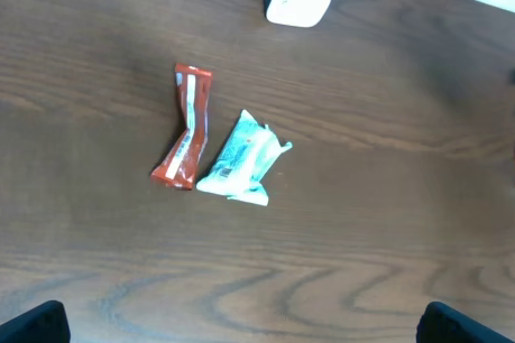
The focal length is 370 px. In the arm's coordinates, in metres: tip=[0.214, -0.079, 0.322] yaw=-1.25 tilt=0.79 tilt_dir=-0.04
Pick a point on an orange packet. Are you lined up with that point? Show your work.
Orange packet: pixel (176, 172)
Going straight down, the gripper lands at: (135, 299)
Error right in the picture: about 0.032 m
Error up in the picture: about 0.146 m
Picture right, in the arm's axes = (cos(yaw), sin(yaw)) = (cos(-1.25), sin(-1.25)) = (0.315, -0.949)
Picture up, in the arm's axes = (-sin(yaw), cos(yaw)) = (0.949, 0.315)
Move = error right * picture right + error up * picture up = 0.032 * (0.315, -0.949) + 0.146 * (0.949, 0.315) = (0.149, 0.016) m
Target = tip + move = (0.214, -0.079) + (0.149, 0.016) = (0.363, -0.063) m
Distance to move = sqrt(0.149^2 + 0.016^2) = 0.150 m
Lined up (within 0.02 m)? 0.150 >= 0.02, so no
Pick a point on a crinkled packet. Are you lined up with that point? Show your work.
Crinkled packet: pixel (254, 148)
Going straight down, the gripper lands at: (135, 299)
Error right in the picture: about 0.121 m
Error up in the picture: about 0.181 m
Picture right, in the arm's axes = (cos(yaw), sin(yaw)) = (cos(-1.25), sin(-1.25)) = (0.315, -0.949)
Picture up, in the arm's axes = (-sin(yaw), cos(yaw)) = (0.949, 0.315)
Move = error right * picture right + error up * picture up = 0.121 * (0.315, -0.949) + 0.181 * (0.949, 0.315) = (0.210, -0.058) m
Target = tip + move = (0.214, -0.079) + (0.210, -0.058) = (0.424, -0.137) m
Distance to move = sqrt(0.210^2 + (-0.058)^2) = 0.218 m
Lined up (within 0.02 m)? 0.218 >= 0.02, so no
